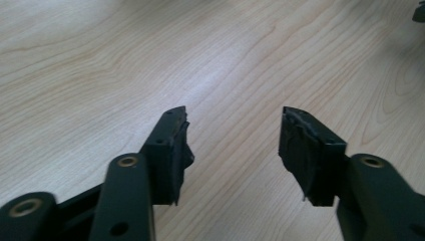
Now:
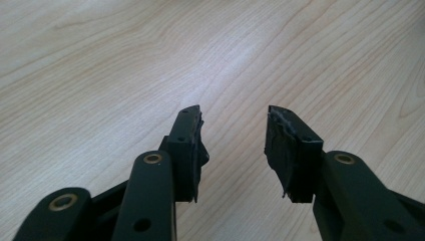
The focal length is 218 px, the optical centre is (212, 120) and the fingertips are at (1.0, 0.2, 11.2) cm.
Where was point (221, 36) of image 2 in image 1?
[180, 64]
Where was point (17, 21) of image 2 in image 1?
out of view
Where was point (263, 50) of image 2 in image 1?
[224, 78]
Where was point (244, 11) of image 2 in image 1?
[205, 38]
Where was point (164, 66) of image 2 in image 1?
[118, 96]
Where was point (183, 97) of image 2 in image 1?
[137, 129]
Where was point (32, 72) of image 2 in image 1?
out of view
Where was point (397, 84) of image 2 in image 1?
[358, 111]
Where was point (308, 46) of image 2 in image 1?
[270, 74]
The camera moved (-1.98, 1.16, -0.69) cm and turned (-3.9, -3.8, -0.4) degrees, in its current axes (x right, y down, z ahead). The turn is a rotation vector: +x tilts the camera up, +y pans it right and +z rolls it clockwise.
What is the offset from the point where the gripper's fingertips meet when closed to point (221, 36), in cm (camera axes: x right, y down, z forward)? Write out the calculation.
Match in image 1: (180, 64)
Lens distortion: small
Without the rotation = (180, 64) rotated by (3.9, 3.8, 0.4) degrees = (195, 48)
Disparity in x = 195 − 221 = -26 px
Pixels from centre = 195 − 212 = -17 px
Depth = (focal length × move right − pixels from centre × move ahead) / disparity = (218 × (-1.98) − (-17) × (-0.69)) / (-26) = (-431.64 − 11.73) / (-26) = -443.37 / (-26) = 17.1 cm
Right of the camera = (x − centre x) × depth / focal length = (221 − 212) × 17.1 / 218 = 0.7 cm
Down from the camera = (y − centre y) × depth / focal length = (36 − 120) × 17.1 / 218 = -6.6 cm
Offset = (right, down, depth) − fingertips = (0.7, -6.6, 17.1) − (1.0, 0.2, 11.2) = (-0.3, -6.8, 5.9) cm
Between the fingers? no
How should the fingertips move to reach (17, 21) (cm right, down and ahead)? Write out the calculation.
Match in image 1: out of view, so can't triangulate
Depth ≈ 14.7 cm
Right of the camera = (x − centre x) × depth / focal length = (17 − 212) × 14.7 / 218 = -13.1 cm
Down from the camera = (y − centre y) × depth / focal length = (21 − 120) × 14.7 / 218 = -6.7 cm
Offset = (right, down, depth) − fingertips = (-13.1, -6.7, 14.7) − (1.0, 0.2, 11.2) = (-14.1, -6.9, 3.5) cm
Between the fingers? no
